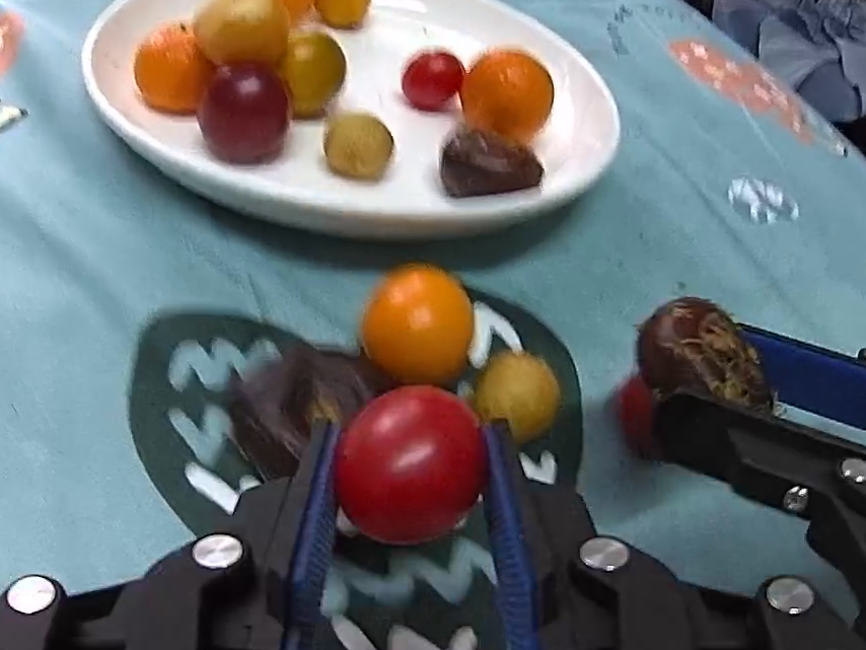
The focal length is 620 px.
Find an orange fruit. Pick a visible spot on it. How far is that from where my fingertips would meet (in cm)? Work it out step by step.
Where the fingertips would meet: pixel (407, 438), depth: about 13.1 cm
Orange fruit: pixel (421, 316), depth: about 17.5 cm
Forward = object depth - fingertip depth = 17.5 - 13.1 = 4.4 cm
Right of the fingertips: about 0.4 cm
Down from the fingertips: about -2.3 cm
Distance = sqrt(forward^2 + right^2 + down^2) = sqrt(4.4^2 + 0.4^2 + (-2.3)^2) = 5.0 cm
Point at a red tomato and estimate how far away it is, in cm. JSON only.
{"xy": [410, 463], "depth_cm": 10.2}
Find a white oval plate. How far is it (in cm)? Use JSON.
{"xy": [416, 10], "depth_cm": 36.7}
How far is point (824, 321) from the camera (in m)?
0.252
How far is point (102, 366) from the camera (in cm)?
17.0
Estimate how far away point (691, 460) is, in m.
0.124
